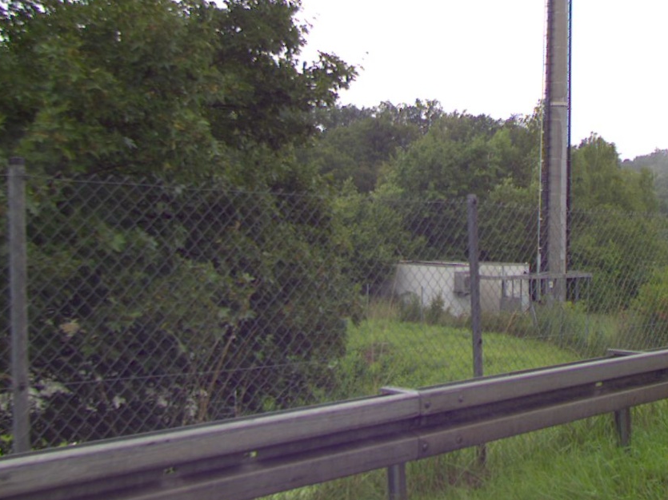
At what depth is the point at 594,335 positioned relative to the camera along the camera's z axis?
1122 inches

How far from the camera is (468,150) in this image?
51.8 m

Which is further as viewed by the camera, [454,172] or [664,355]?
[454,172]

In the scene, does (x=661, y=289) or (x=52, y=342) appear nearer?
(x=52, y=342)

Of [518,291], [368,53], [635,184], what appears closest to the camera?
[368,53]

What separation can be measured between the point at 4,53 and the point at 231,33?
228 centimetres

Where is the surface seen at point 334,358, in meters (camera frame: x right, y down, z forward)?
(0.06, 4.19, 32.25)

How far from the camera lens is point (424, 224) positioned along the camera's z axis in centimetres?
4846

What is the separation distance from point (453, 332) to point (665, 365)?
12.2 metres

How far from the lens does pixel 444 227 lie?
1925 inches

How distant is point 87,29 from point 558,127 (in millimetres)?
43721

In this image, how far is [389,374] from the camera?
1158 inches

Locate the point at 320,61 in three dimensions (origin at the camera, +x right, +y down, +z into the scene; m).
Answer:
(-0.11, -1.61, 7.01)

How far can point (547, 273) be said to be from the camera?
41.9 m

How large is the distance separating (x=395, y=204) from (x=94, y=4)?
45.7 metres

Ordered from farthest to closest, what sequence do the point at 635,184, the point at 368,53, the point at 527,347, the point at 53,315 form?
the point at 635,184, the point at 527,347, the point at 368,53, the point at 53,315

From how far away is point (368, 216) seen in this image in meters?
45.1

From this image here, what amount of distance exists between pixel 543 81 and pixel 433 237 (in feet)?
40.5

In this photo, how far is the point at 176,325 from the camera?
415cm

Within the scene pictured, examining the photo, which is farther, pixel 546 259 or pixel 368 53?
pixel 546 259

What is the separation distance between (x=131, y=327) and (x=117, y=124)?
134cm

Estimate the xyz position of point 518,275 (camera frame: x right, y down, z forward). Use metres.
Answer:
(9.62, 1.29, 40.61)

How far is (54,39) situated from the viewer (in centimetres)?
402
